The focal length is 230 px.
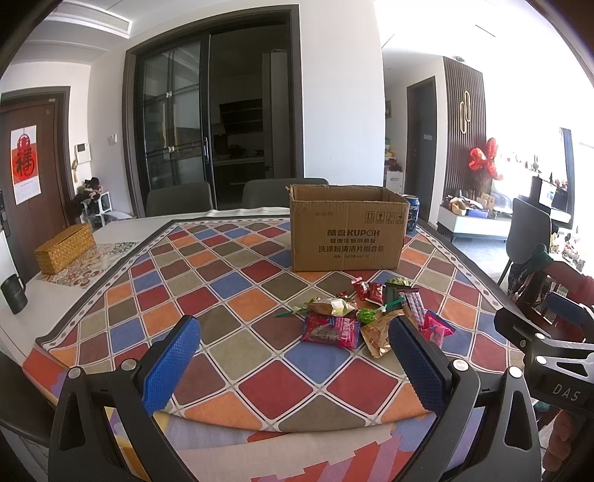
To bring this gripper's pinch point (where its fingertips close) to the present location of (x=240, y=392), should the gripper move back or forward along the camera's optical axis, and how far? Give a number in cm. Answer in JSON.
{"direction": "forward", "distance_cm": 9.6}

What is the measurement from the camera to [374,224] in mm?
408

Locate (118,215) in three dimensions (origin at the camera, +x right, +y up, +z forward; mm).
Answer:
(-1604, 339, 1618)

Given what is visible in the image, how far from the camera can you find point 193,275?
461mm

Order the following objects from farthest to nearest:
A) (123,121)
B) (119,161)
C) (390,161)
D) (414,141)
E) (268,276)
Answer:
(390,161) > (414,141) > (119,161) > (123,121) > (268,276)

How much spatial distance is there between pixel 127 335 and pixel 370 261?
48.2 centimetres

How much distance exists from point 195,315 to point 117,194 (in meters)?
2.05

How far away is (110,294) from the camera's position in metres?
0.39

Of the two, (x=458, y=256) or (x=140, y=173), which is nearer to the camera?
(x=458, y=256)

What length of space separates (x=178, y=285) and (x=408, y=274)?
48.1cm

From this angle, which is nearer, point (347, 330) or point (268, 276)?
point (347, 330)

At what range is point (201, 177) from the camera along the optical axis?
169.9 cm

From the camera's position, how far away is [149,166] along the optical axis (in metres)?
1.64

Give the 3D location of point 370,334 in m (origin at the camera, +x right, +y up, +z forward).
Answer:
(0.107, -0.115, 0.292)

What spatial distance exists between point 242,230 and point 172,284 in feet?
1.01

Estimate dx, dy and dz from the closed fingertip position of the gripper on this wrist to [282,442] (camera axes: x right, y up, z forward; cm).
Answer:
(-1.2, -15.6, 3.8)

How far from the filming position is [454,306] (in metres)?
0.34

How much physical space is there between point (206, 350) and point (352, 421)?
21.2cm

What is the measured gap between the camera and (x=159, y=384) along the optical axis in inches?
2.43

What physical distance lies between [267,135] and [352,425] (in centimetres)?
188.0

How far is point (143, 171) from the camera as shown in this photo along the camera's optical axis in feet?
5.33

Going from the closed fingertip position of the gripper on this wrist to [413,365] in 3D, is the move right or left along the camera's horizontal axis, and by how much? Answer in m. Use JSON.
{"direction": "right", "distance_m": 0.048}

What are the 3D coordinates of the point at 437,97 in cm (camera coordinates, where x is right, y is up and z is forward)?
(176.5, 191.2, 191.6)

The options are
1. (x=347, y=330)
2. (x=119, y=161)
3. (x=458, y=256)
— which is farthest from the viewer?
(x=119, y=161)

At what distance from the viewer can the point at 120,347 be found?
0.27 meters

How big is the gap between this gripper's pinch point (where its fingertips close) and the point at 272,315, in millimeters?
235
